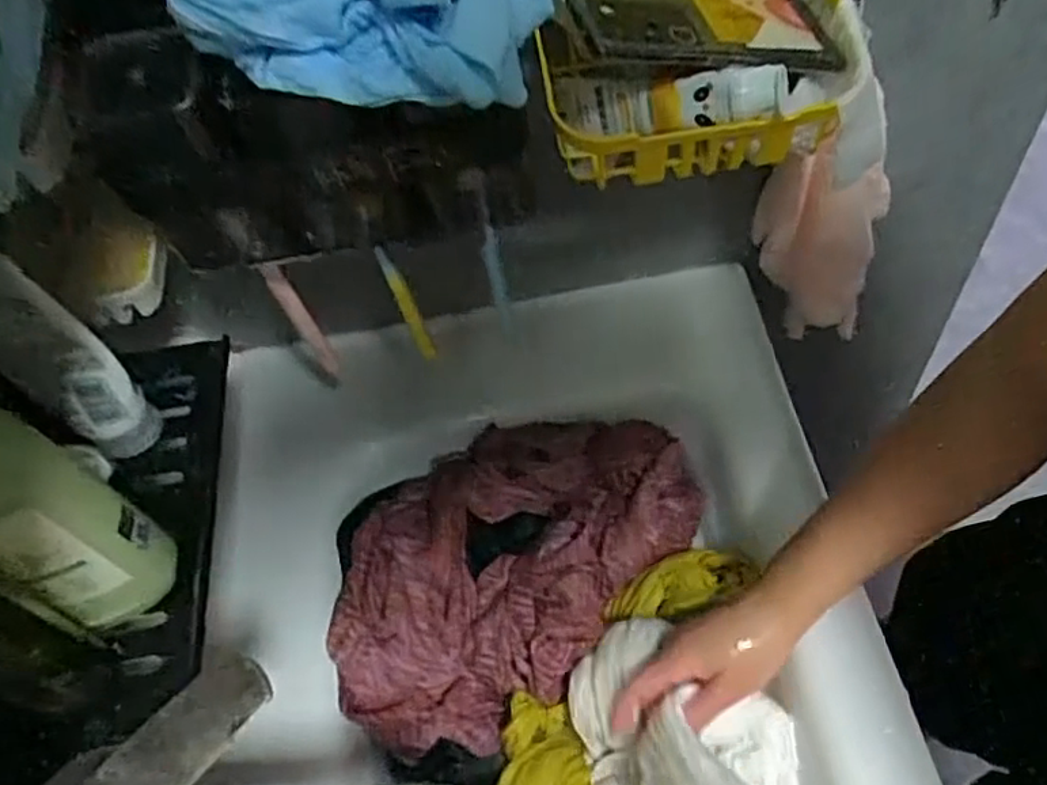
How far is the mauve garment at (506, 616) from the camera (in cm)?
60.9
